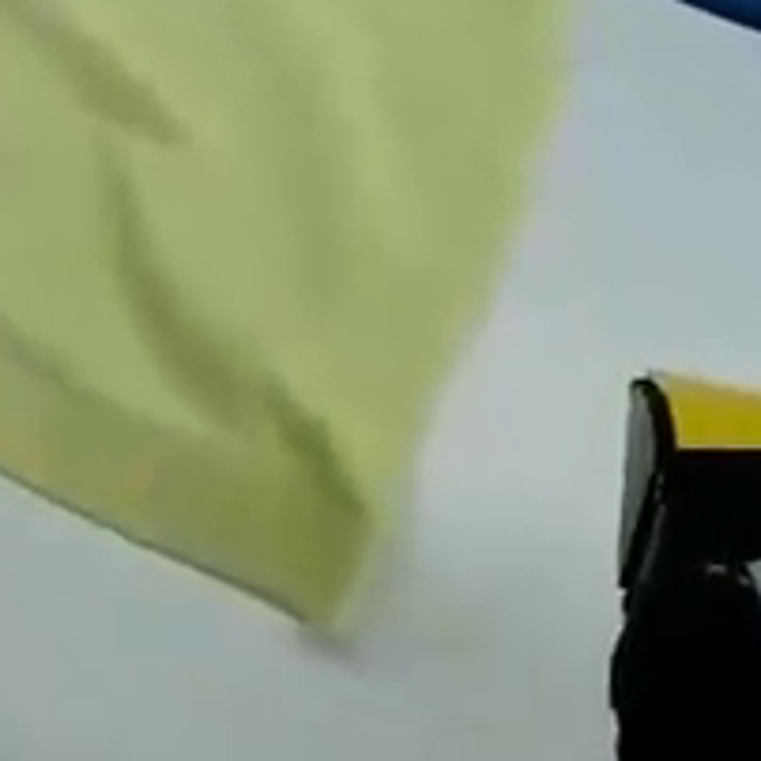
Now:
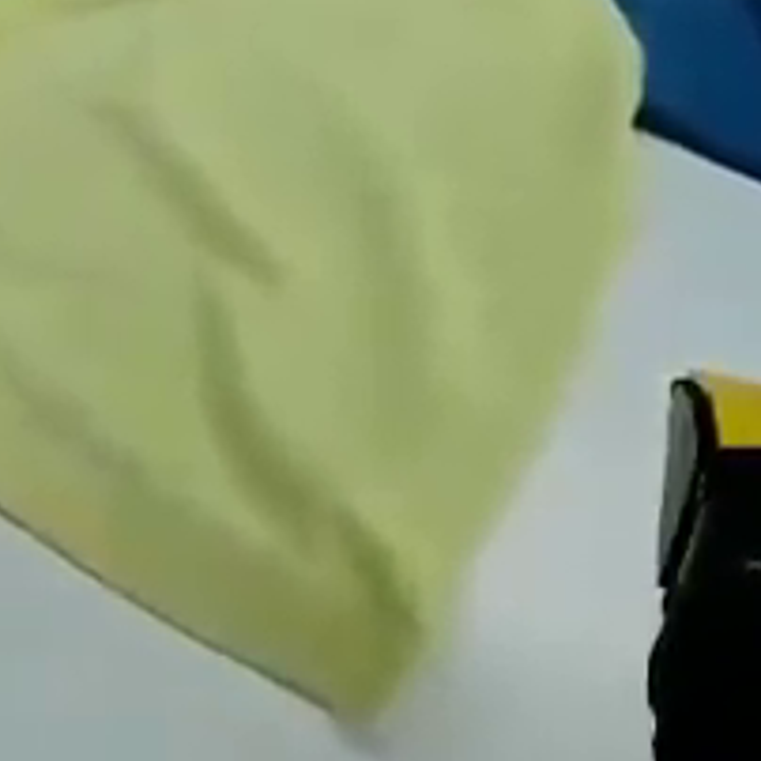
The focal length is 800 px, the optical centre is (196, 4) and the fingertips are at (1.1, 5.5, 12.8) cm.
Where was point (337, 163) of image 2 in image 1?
[246, 26]
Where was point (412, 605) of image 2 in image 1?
[357, 487]
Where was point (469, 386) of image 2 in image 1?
[398, 244]
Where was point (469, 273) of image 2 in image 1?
[390, 123]
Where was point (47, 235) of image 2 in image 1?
out of view
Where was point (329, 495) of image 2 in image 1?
[260, 372]
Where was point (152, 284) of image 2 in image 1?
[56, 164]
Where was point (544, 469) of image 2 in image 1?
[489, 335]
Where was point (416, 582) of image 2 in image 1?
[357, 458]
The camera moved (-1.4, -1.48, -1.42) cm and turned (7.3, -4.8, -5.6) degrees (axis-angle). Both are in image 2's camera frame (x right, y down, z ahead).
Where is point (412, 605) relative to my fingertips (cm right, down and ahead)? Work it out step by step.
In image 1: (357, 487)
Lens distortion: too large to triangulate
Depth by eye ≈ 13.4 cm
Right of the camera ≈ 4.7 cm
Down from the camera ≈ 13.2 cm
From the fingertips = (right, down, depth) - fingertips = (4.7, 13.2, 13.4) - (1.1, 5.5, 12.8) = (3.6, 7.7, 0.6) cm
Is that point where the fingertips would close? no
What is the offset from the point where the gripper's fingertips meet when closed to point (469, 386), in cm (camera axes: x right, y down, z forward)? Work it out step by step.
In image 1: (398, 244)
Lens distortion: too large to triangulate
Depth by eye ≈ 18.4 cm
Right of the camera ≈ 7.1 cm
Down from the camera ≈ 10.0 cm
From the fingertips = (right, down, depth) - fingertips = (7.1, 10.0, 18.4) - (1.1, 5.5, 12.8) = (6.0, 4.5, 5.6) cm
Is that point where the fingertips would close? no
